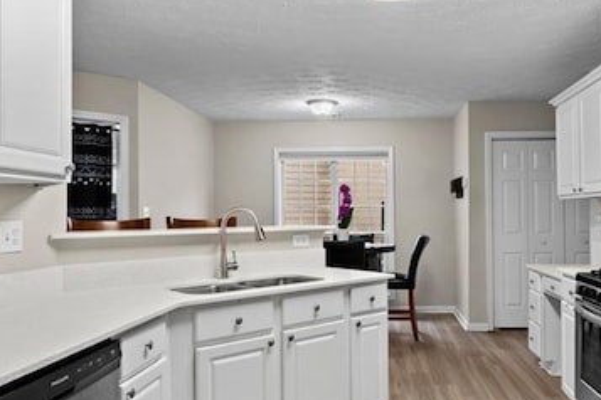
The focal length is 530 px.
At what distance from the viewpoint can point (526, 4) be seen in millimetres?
2911

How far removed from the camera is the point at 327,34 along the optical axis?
141 inches

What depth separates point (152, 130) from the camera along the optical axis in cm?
524

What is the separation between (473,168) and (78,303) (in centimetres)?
431

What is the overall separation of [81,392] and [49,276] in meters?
1.08

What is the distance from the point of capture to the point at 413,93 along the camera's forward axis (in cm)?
517

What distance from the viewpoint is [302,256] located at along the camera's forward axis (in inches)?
131

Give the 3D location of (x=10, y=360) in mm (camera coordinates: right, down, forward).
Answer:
(-681, 387, 1367)

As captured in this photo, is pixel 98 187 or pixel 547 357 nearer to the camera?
pixel 547 357

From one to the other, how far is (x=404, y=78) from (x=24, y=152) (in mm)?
3411

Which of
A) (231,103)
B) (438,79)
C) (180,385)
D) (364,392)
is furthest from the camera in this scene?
(231,103)

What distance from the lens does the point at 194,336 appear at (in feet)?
7.32

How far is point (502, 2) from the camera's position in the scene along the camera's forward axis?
290 cm

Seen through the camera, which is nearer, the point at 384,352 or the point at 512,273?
the point at 384,352

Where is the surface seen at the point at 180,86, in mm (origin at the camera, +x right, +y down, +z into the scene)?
(-1074, -1049, 5150)

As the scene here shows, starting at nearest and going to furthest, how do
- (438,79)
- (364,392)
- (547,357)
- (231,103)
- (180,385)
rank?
(180,385), (364,392), (547,357), (438,79), (231,103)

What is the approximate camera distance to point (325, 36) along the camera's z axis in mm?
3610

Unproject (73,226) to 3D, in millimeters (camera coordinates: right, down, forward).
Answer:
(-1165, 141, 2961)

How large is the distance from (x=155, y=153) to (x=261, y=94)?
1.16 metres

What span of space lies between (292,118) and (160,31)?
3.08 meters

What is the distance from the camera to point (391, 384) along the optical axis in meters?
3.77

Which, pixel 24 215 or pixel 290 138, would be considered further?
pixel 290 138

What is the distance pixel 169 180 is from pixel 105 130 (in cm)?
82
